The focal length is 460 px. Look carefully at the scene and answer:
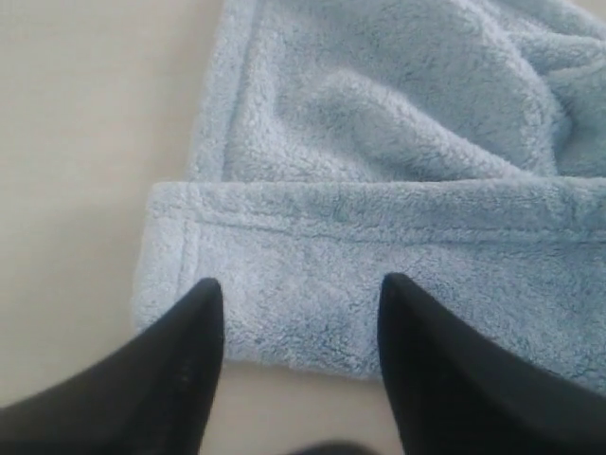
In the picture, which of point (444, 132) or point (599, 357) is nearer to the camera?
point (599, 357)

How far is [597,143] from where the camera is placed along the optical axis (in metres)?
0.20

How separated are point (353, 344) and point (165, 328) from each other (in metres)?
0.12

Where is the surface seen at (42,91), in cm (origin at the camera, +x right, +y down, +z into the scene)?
(-14.0, -6.2, 25.5)

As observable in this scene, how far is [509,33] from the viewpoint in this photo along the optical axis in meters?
0.23

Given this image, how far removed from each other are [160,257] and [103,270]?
3.1 centimetres

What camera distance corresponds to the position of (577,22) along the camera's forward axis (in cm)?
23.7

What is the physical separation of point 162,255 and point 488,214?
0.457 feet

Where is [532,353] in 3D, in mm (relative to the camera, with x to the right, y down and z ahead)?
(89, 56, 182)

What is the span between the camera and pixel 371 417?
0.19m

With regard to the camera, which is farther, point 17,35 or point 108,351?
point 17,35

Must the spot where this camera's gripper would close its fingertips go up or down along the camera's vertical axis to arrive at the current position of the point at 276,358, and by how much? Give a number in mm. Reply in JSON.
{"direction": "down", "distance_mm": 31}

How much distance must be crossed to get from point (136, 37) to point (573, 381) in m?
0.27

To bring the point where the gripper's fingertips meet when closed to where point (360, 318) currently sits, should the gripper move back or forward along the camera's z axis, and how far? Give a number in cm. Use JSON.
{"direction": "forward", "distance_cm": 7.2}

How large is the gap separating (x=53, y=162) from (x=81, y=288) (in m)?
0.07

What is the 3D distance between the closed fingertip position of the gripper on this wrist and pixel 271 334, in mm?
80

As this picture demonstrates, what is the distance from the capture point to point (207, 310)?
99 mm

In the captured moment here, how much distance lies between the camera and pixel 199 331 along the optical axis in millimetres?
93

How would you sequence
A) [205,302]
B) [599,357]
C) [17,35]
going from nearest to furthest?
[205,302] < [599,357] < [17,35]

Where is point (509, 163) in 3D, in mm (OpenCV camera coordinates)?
(91, -19, 204)

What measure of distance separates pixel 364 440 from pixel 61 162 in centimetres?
19.2

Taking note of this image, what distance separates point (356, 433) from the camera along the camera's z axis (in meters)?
0.18

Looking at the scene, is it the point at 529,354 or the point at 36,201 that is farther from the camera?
the point at 36,201

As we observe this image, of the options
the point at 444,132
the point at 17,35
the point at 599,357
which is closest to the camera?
the point at 599,357

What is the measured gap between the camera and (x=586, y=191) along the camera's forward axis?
0.18 metres

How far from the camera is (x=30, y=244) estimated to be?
0.728 ft

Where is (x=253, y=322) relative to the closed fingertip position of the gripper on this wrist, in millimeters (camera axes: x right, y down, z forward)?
(-22, 17, 77)
